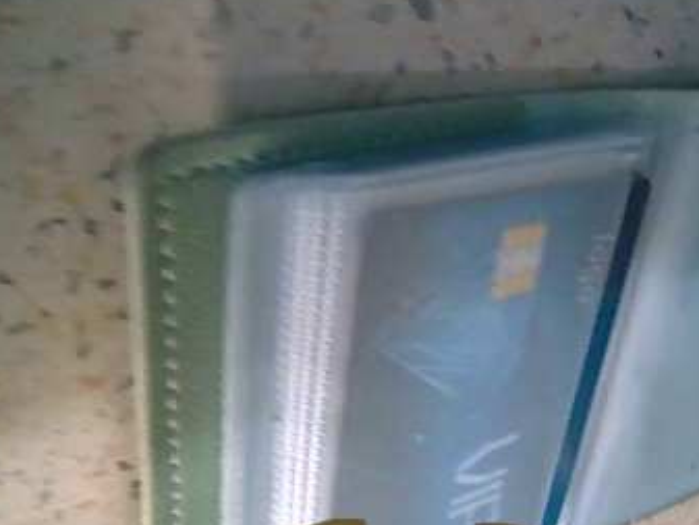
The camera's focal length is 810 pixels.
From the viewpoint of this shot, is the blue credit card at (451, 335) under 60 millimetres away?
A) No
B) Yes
A) No

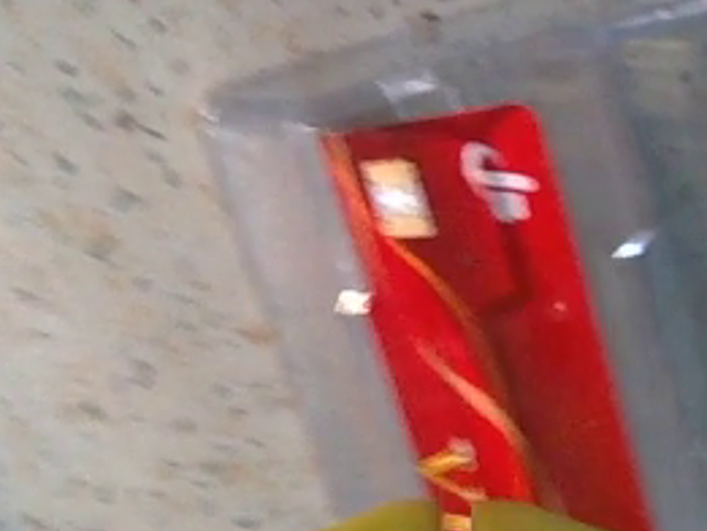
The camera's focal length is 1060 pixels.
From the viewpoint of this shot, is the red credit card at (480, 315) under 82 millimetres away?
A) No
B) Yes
A) No

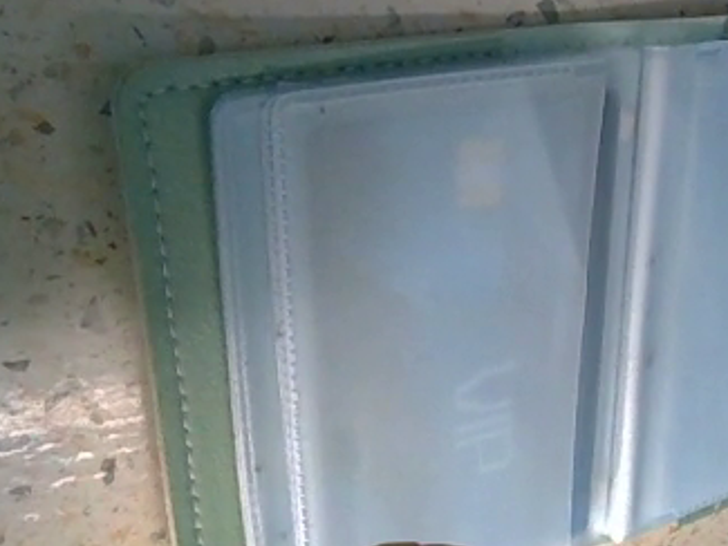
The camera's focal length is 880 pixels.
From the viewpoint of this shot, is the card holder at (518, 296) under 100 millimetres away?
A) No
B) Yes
A) No

